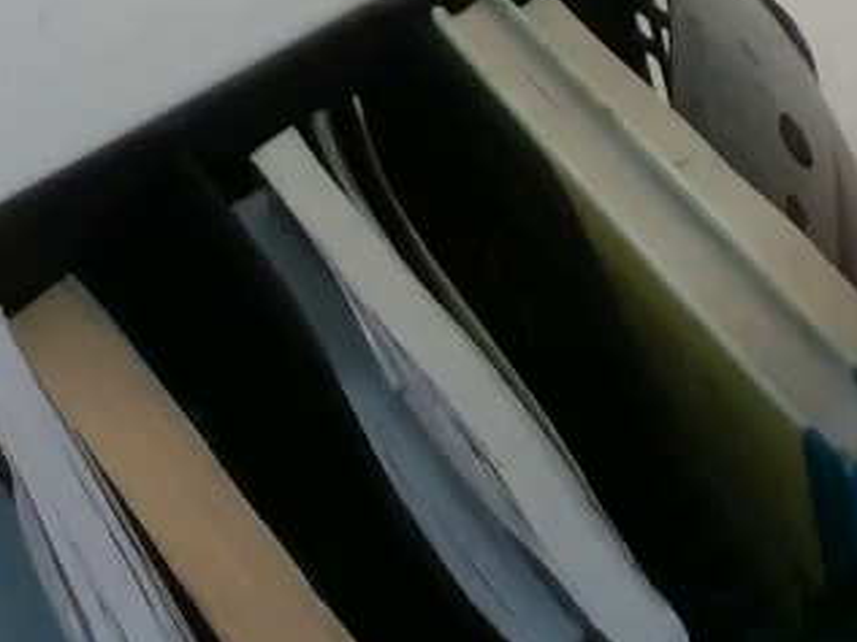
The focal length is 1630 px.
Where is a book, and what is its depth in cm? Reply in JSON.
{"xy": [462, 402], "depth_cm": 39.1}
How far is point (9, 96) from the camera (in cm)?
44.5
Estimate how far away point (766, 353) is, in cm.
43.0
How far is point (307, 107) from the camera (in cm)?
50.3
